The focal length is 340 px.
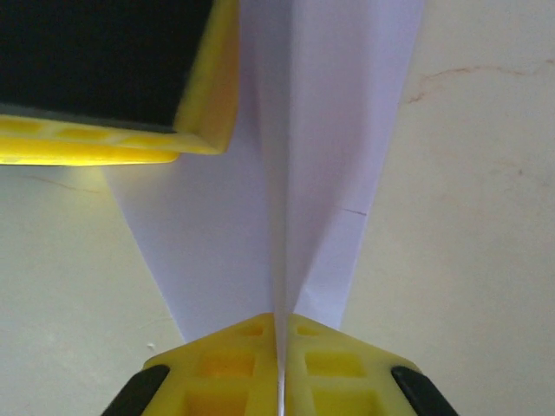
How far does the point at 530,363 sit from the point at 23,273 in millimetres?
166

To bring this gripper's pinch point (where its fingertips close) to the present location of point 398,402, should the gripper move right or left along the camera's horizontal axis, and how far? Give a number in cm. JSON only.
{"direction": "right", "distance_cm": 1.8}

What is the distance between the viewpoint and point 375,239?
0.113m

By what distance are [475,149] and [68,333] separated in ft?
0.488

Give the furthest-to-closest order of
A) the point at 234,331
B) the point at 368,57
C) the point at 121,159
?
the point at 368,57, the point at 121,159, the point at 234,331

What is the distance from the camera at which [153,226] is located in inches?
4.42

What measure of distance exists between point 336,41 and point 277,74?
2.5 cm

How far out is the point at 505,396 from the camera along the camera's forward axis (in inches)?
4.18

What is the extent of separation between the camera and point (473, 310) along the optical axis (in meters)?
0.110

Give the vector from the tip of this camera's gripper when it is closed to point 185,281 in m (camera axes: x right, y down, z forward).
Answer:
(-0.031, -0.010, 0.016)

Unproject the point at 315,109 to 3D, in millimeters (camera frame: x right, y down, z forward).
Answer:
(14, -34, 119)

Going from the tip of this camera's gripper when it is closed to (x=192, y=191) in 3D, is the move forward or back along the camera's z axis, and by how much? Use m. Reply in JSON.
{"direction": "forward", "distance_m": 0.020}

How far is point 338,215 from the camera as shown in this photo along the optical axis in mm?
113

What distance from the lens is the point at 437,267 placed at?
11.2 cm

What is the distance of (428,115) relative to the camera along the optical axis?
12.0 cm

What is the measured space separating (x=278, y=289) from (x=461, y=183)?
72 mm

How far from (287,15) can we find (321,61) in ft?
0.072

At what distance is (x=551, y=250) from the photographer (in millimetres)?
113

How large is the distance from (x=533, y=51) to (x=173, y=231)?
0.145m

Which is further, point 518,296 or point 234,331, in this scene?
point 518,296

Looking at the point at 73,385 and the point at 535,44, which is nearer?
the point at 73,385

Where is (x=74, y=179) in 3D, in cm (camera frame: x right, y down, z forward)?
(-6.8, -1.0, 11.4)

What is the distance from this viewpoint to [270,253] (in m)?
0.111

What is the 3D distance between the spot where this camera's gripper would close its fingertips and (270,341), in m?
0.020

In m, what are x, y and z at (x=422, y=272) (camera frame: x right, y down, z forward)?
(0.048, 0.021, 0.112)

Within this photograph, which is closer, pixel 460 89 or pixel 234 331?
pixel 234 331

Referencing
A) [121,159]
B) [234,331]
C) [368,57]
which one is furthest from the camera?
[368,57]
